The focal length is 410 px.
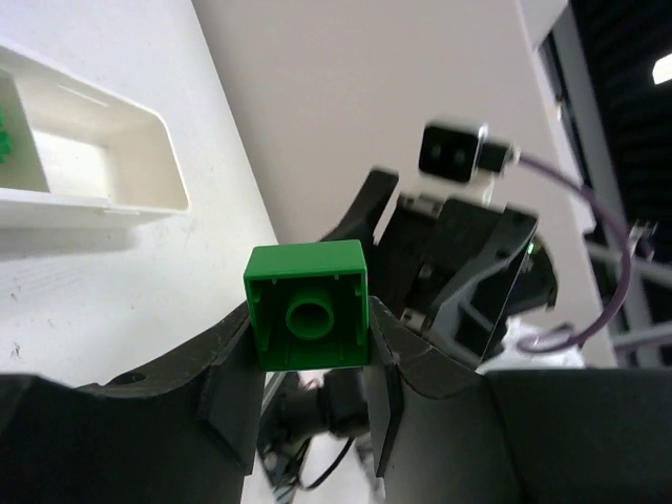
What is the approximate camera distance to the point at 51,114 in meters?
0.305

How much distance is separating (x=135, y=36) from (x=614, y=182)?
4.220 meters

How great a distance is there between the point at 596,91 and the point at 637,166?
0.749 m

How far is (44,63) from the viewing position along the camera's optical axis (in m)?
0.252

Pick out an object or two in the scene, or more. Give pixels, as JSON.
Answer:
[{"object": "dark green brick", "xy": [308, 305]}]

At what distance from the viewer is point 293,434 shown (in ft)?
1.759

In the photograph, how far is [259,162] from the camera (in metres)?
0.805

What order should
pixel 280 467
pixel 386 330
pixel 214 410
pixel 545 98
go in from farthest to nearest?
pixel 545 98 → pixel 280 467 → pixel 386 330 → pixel 214 410

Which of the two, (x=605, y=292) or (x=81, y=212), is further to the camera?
(x=605, y=292)

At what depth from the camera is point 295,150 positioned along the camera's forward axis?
0.793m

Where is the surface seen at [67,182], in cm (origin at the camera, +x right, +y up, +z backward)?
(-21.3, 6.0, -32.0)

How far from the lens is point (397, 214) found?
1.004 ft

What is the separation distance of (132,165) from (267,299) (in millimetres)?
326

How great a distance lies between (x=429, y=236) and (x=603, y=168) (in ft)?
13.739

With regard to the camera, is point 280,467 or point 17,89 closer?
point 17,89

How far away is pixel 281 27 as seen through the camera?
2.498 feet

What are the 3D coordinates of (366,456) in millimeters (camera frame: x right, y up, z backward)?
(59, -405, -834)

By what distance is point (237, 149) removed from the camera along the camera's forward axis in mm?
718
